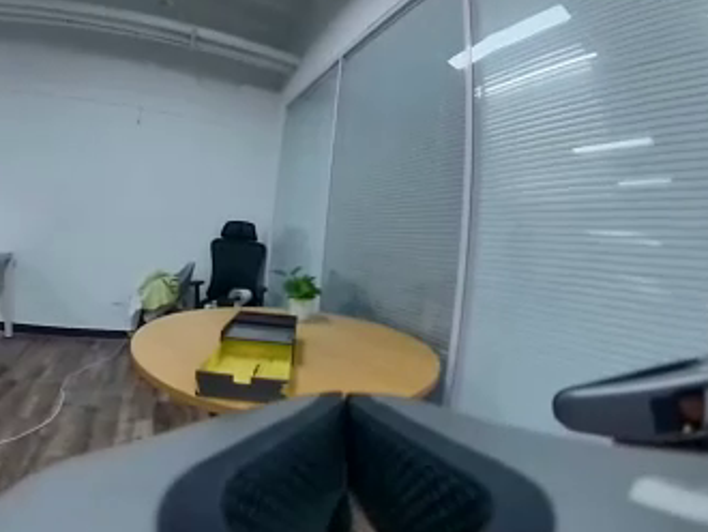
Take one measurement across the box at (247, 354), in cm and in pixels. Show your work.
Actual span: about 21.6 cm
Opposite edges: (216, 351), (295, 361)
Apparent span = sqrt((295 - 216)^2 + (361 - 351)^2) = 80 px
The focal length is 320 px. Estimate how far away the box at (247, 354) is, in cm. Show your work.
Depth = focal length * actual span / apparent span = 320 * 21.6 / 80 = 86.4 cm
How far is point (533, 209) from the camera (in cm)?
89.9
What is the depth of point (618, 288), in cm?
65.6
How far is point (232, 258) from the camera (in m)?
2.886
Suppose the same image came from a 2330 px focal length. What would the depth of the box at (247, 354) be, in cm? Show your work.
Depth = focal length * actual span / apparent span = 2330 * 21.6 / 80 = 629.1 cm
